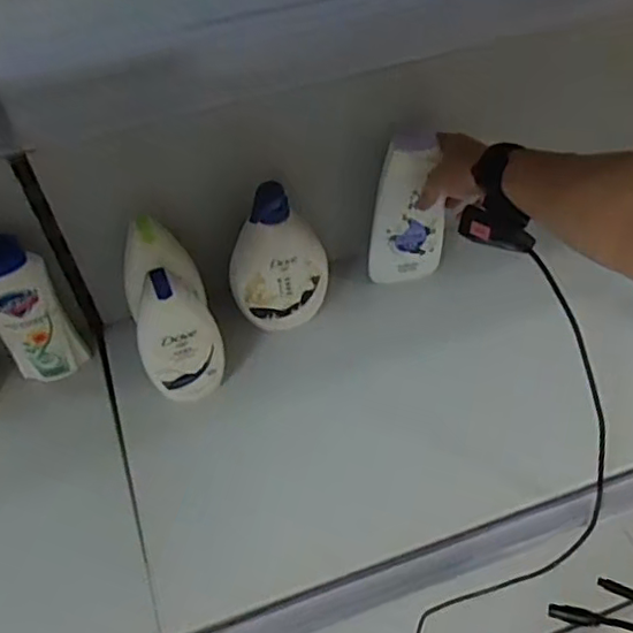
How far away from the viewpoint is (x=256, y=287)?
765 millimetres

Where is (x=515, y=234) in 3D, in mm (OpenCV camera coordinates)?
(183, -76, 626)

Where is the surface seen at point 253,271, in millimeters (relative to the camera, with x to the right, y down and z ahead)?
(-70, -50, 752)

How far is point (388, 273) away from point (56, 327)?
39.4 cm

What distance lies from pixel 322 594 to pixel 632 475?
0.337 meters

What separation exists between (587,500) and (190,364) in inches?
17.02

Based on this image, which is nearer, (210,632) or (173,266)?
(210,632)

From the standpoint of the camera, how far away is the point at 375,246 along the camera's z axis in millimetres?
817

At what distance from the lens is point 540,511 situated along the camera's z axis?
688mm

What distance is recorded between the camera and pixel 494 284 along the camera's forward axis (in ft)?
2.824

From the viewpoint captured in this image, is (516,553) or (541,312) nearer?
(516,553)

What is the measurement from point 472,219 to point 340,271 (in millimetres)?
280

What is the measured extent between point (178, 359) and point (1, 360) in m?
0.217

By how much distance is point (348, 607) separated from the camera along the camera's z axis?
0.659 metres

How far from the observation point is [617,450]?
0.872m

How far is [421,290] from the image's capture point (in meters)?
0.890

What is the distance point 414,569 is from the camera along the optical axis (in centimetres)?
66.2

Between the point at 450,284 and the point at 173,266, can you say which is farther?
the point at 450,284

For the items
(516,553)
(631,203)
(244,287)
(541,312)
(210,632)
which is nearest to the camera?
(631,203)

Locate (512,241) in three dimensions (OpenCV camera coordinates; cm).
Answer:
(18.1, -7.0, 62.7)

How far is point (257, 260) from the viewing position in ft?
2.436

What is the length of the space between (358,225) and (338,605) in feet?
1.598

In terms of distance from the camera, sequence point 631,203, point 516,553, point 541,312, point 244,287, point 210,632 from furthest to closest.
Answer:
point 541,312 > point 244,287 > point 516,553 > point 210,632 > point 631,203
